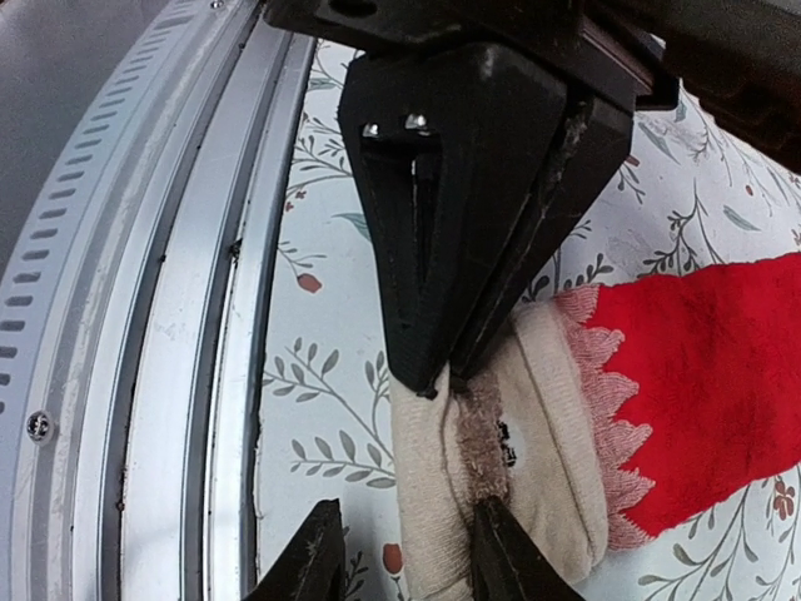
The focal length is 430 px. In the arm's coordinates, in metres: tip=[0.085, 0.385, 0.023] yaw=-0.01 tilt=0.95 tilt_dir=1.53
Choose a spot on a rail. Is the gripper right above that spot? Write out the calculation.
Rail: at (177, 377)
Going straight down, the gripper lands at: (407, 515)
Gap right in the image ≈ -0.070 m
Gap up in the image ≈ 0.037 m
Image right, in the arm's axes = (cos(yaw), sin(yaw)) = (cos(-0.01), sin(-0.01)) = (1.000, -0.010)
Image up, in the arm's axes = (-sin(yaw), cos(yaw)) = (0.010, 1.000)
Move = gap right × image right + gap up × image up = -0.070 × (1.000, -0.010) + 0.037 × (0.010, 1.000) = (-0.070, 0.038) m
Target = tip + move = (0.085, 0.385) + (-0.070, 0.038) = (0.015, 0.423) m
Distance to move = √((-0.070)² + 0.038²) = 0.080 m
Lined up (within 0.02 m)? 0.080 ≥ 0.02, so no
